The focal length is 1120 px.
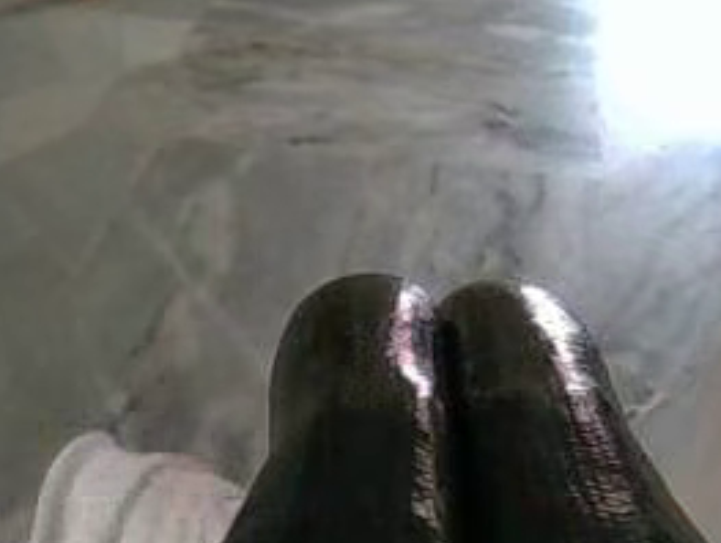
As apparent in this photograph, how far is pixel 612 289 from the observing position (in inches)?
50.04

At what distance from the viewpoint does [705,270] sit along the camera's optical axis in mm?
1297

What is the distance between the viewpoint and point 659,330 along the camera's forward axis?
122.3 cm

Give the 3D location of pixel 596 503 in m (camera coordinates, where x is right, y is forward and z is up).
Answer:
(0.014, 0.065, -0.014)

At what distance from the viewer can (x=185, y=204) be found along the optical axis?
4.498ft

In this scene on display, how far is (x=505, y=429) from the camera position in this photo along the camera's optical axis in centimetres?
7.2

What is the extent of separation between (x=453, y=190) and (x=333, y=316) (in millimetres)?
1328

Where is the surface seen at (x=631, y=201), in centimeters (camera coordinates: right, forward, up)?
(34.3, 139.1, 8.9)

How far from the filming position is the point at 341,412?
0.233 ft

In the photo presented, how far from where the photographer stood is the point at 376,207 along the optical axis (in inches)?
54.02

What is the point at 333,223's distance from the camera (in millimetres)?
1348

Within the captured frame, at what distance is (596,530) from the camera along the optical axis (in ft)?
0.210

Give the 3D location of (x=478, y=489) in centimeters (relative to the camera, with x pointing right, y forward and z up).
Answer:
(0.7, 7.0, -1.4)
